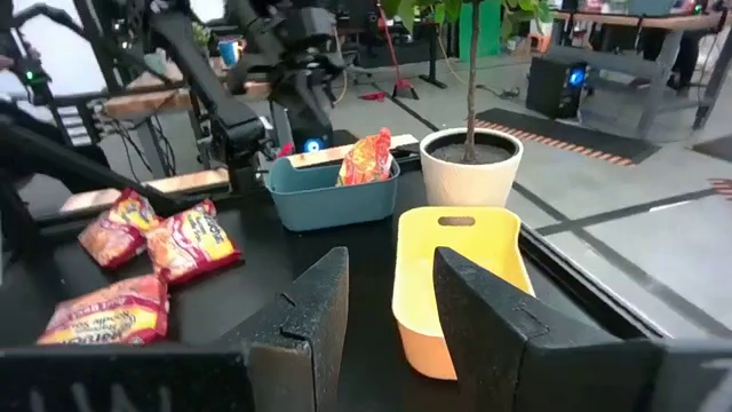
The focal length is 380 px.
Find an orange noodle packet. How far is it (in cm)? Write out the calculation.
Position in the image: (118, 315)
Endpoints: (56, 309), (167, 309)
Size in the image = 167 - 56 = 111 px
Physical size ≈ 13.2 cm
Depth = focal length × physical size / size in the image = 380 × 13.2 / 111 = 45.2 cm
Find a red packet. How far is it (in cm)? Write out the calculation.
Position in the image: (367, 160)
Endpoints: (344, 158), (390, 154)
Size in the image = √((390 - 344)² + (158 - 154)²) = 46 px
Physical size ≈ 7.3 cm
Depth = focal length × physical size / size in the image = 380 × 7.3 / 46 = 60.3 cm
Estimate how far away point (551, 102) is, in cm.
326.3
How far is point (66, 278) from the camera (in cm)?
53.3
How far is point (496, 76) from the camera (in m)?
4.644
